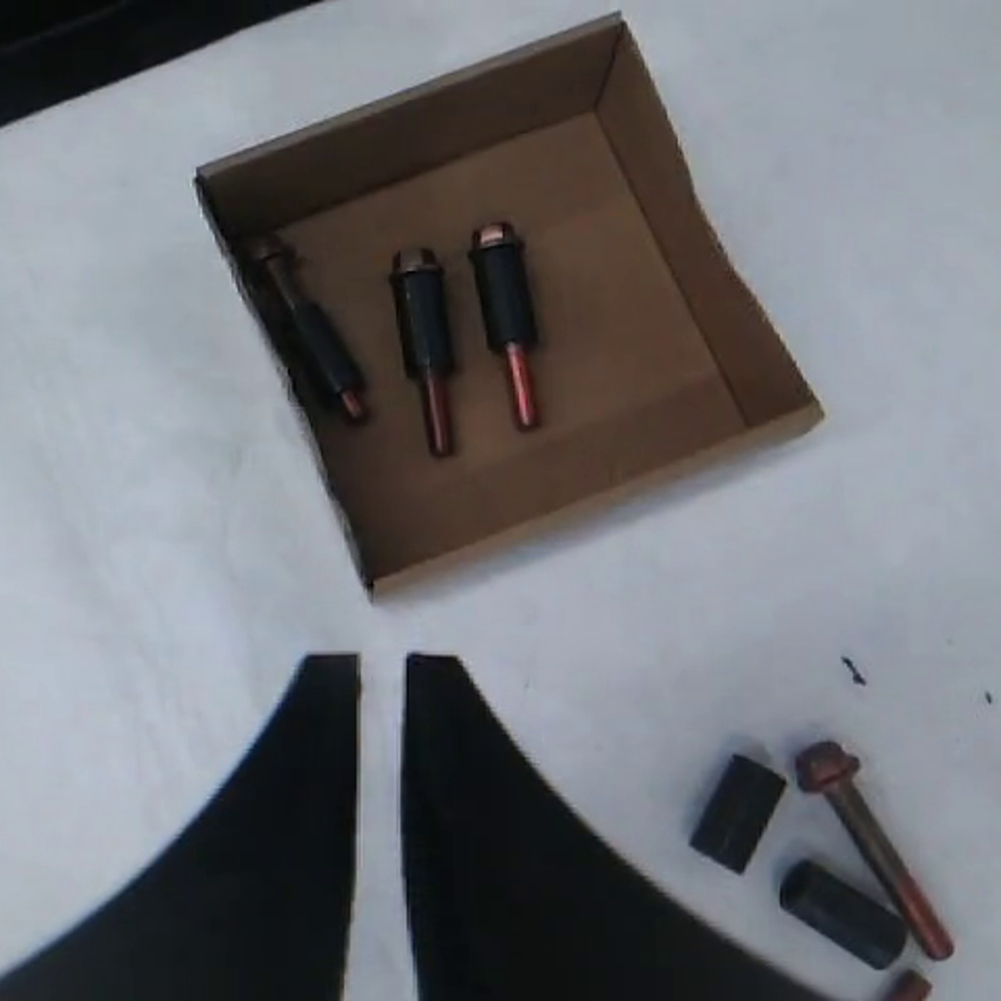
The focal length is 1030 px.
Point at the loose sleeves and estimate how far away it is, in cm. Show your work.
Position in the image: (737, 812)
Edges: (714, 860), (761, 764)
Size in the image = sqrt((761 - 714)^2 + (860 - 764)^2) = 107 px
Actual size ≈ 3.2 cm
Depth = focal length * actual size / size in the image = 1030 * 3.2 / 107 = 30.8 cm
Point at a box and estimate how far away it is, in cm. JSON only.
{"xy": [582, 511], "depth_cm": 31.7}
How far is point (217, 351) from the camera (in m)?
0.366
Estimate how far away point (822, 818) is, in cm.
33.8
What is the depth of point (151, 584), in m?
0.348
